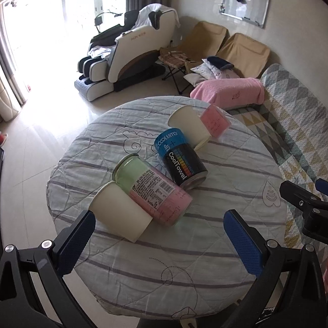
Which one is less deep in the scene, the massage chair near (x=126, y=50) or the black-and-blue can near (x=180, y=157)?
Should be the black-and-blue can.
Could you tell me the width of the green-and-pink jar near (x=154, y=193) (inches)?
Looks like 2.4 inches.
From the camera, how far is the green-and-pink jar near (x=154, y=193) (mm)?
That's 232 millimetres.
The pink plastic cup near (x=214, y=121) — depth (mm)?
Close to 344 millimetres.
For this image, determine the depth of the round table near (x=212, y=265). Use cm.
Roughly 22.6 centimetres.
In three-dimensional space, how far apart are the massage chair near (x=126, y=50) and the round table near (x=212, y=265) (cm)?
Around 174.2 centimetres, point to point.
